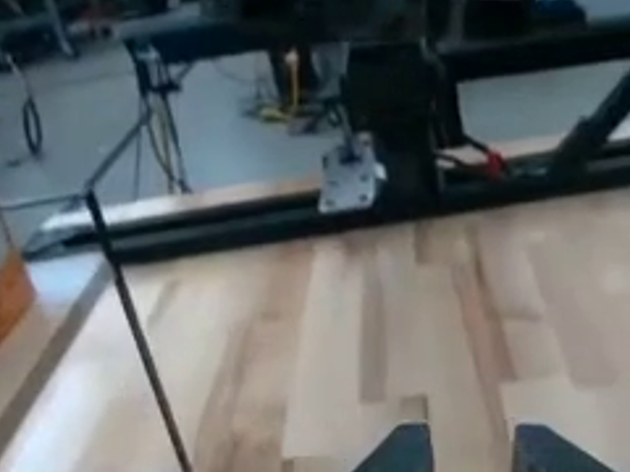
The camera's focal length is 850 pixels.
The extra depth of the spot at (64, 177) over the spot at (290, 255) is 3151 millimetres.
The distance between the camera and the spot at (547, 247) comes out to 668 millimetres.
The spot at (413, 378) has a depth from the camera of 536 millimetres.
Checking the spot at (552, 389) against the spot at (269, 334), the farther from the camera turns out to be the spot at (269, 334).
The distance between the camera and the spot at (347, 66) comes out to 722 millimetres.
